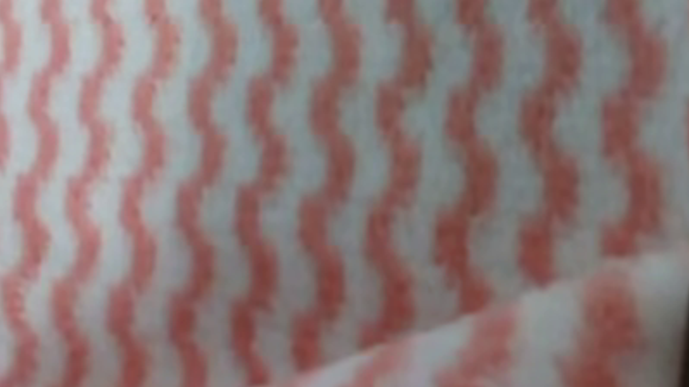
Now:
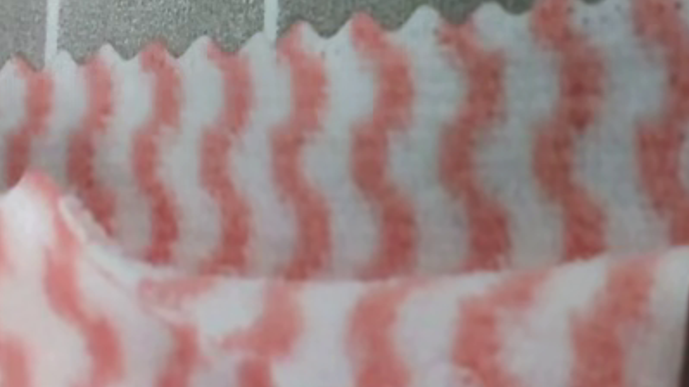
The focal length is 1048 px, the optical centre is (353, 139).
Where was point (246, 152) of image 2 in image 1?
out of view
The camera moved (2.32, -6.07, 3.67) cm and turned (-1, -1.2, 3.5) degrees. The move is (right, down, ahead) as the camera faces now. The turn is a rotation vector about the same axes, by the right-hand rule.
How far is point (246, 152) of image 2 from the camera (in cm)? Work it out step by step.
Same point in image 1: out of view, so can't triangulate
Estimated depth ≈ 17.8 cm
